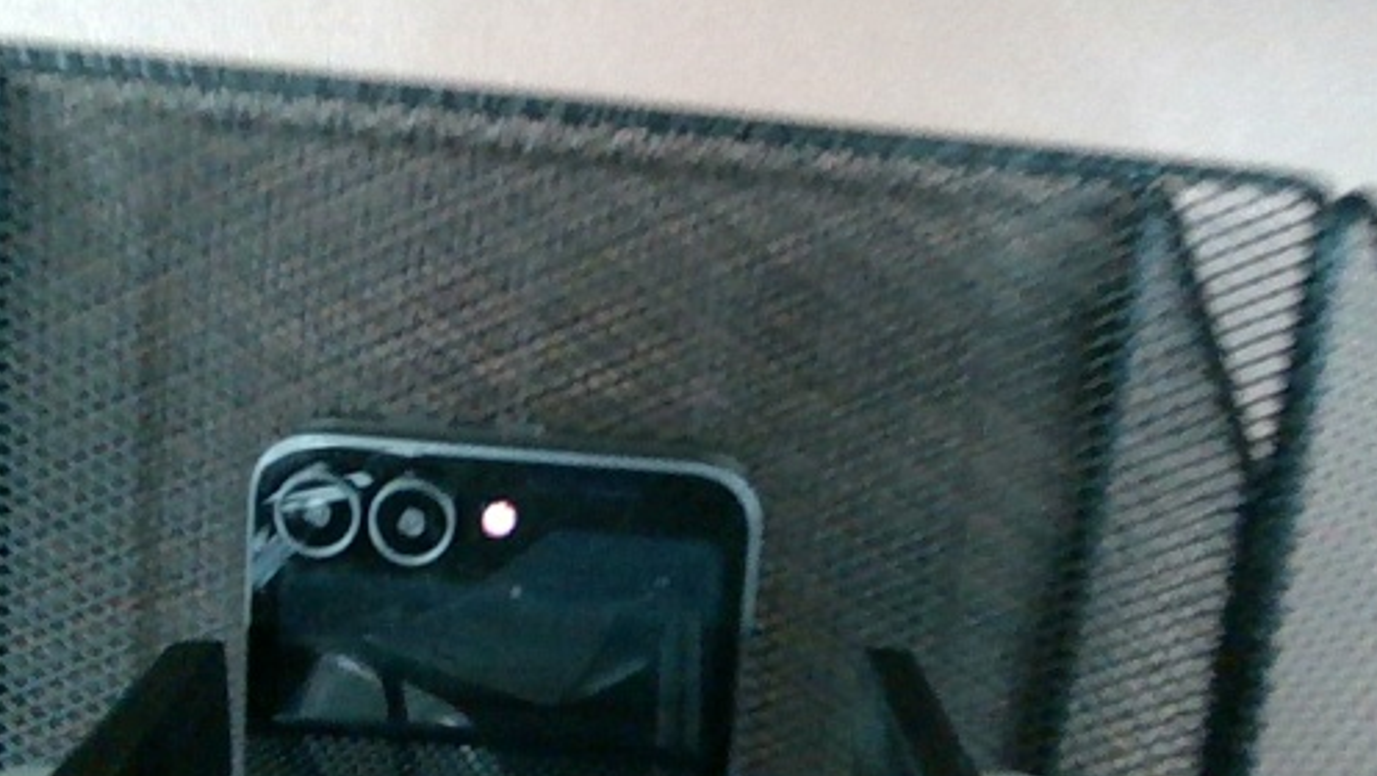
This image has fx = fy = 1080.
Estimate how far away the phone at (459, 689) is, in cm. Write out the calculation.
True size ≈ 6.8 cm
Edges: (251, 684), (735, 697)
Size in the image = √((735 - 251)² + (697 - 684)²) = 484 px
Depth = focal length · true size / size in the image = 1080 · 6.8 / 484 = 15.2 cm
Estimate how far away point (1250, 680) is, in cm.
16.5
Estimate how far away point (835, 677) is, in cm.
23.7
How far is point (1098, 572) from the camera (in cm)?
22.7
